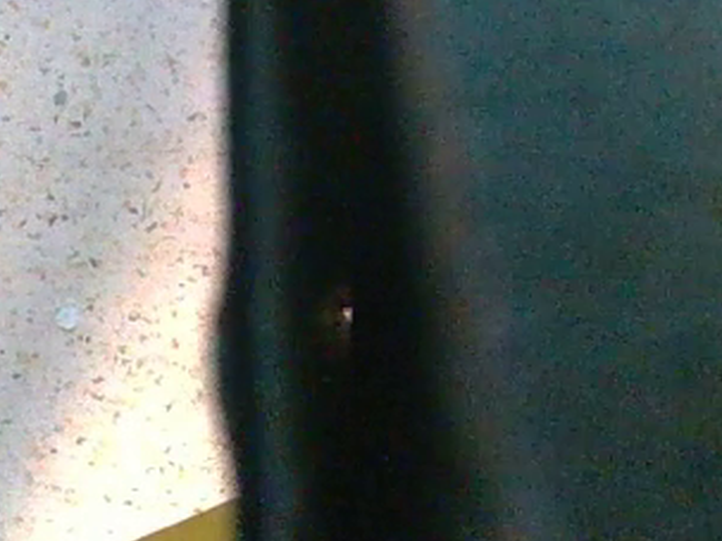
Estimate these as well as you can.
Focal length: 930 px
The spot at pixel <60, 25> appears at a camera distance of 29 cm.
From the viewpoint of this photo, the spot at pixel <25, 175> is 30 cm away.
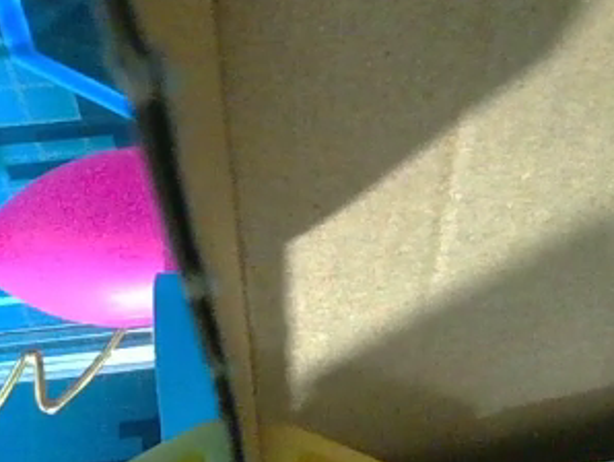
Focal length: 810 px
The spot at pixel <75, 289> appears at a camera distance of 34 cm.
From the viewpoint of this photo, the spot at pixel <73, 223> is 33 cm away.
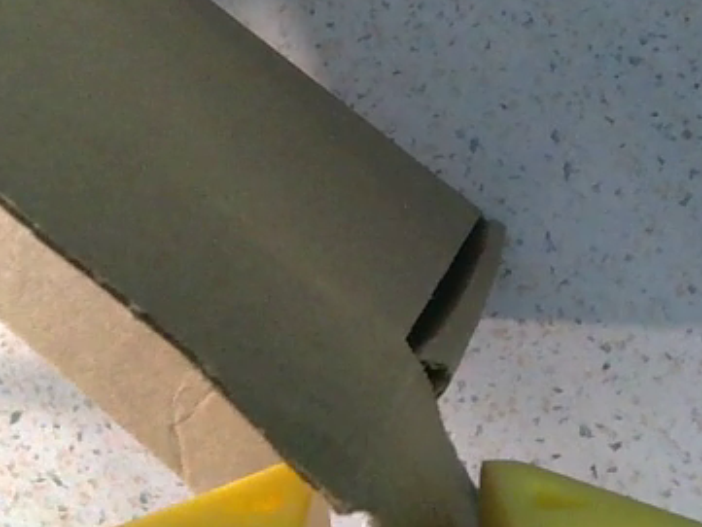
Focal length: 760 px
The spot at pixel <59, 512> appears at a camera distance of 28 cm.
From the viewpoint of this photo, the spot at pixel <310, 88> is 24 cm away.
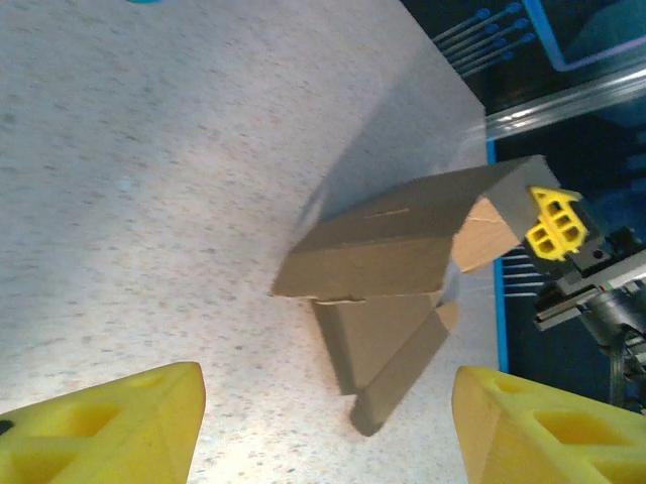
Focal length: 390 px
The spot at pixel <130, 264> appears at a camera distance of 24 cm.
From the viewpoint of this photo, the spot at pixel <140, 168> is 25 cm away.
